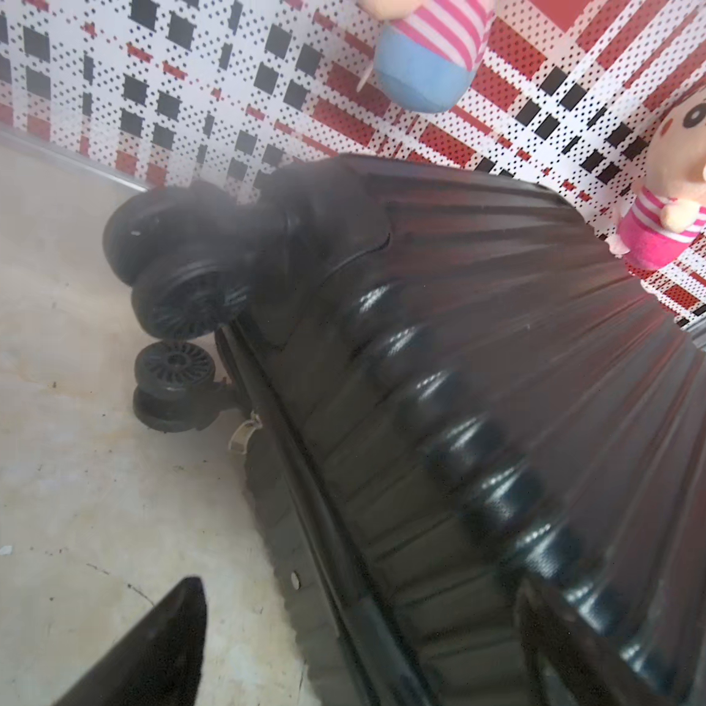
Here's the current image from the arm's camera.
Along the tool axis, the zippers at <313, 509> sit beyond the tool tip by 8.0 cm.
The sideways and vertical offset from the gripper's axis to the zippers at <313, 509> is 2.1 cm left and 5.6 cm down.
